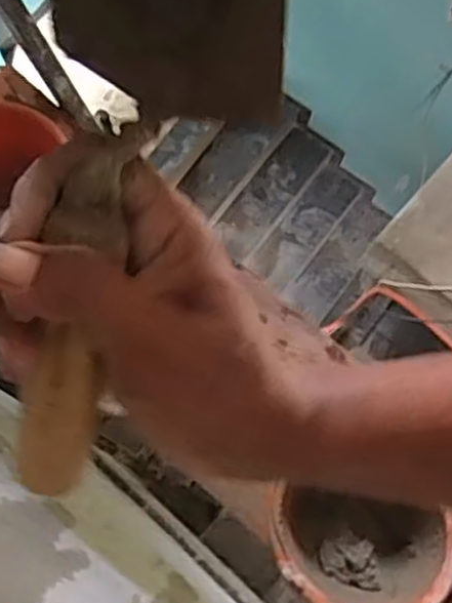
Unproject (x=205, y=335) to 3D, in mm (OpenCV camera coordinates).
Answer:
(-7, 11, 268)

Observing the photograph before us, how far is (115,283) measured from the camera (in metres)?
0.261

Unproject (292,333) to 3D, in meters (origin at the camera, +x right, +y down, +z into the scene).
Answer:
(0.107, 0.050, 1.326)

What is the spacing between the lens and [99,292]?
0.845 ft

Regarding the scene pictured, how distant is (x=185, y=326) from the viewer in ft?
0.872

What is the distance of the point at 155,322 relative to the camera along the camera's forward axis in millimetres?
261

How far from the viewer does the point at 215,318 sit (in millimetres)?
270

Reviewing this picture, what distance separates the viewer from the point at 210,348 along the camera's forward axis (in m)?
0.269

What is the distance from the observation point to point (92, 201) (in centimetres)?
26.4

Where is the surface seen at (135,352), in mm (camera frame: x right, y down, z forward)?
(-30, 16, 259)

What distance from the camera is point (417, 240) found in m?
2.313

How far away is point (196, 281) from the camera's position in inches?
10.73
